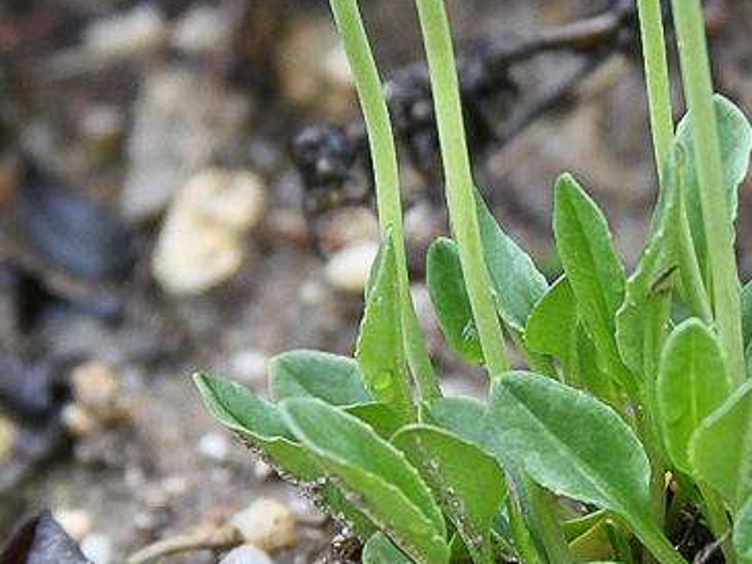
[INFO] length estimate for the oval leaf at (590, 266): 2.4 centimetres
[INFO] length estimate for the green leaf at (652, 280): 2.5 centimetres
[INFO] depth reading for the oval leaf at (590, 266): 24.6 centimetres
